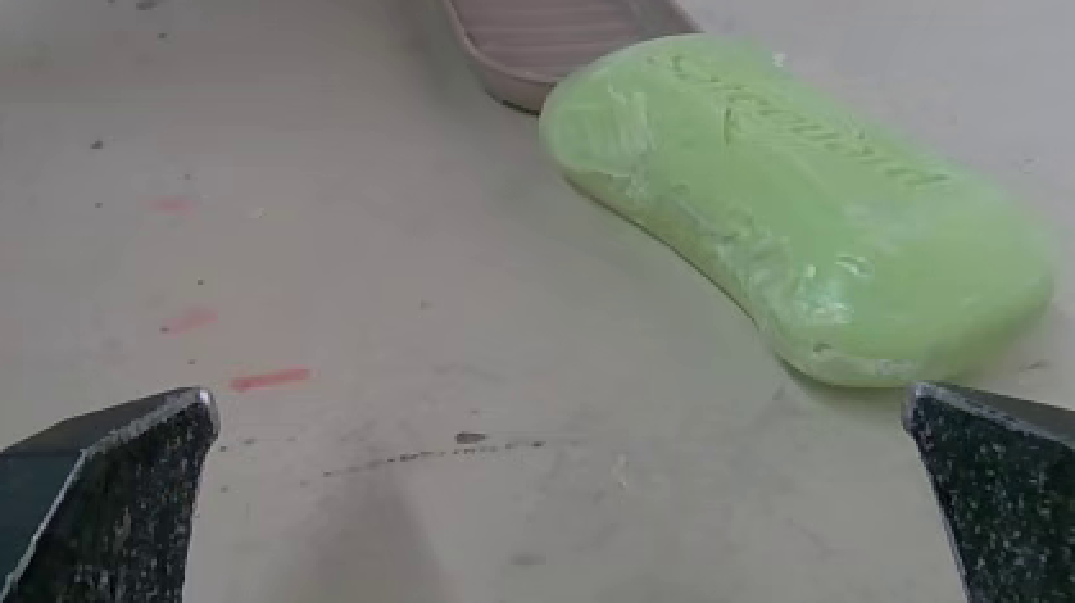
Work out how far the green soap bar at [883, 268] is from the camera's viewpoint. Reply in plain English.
The green soap bar at [883, 268] appears at a camera distance of 14.6 cm.
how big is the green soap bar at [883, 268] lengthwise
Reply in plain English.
Tip to tip, the green soap bar at [883, 268] measures about 8.9 cm.
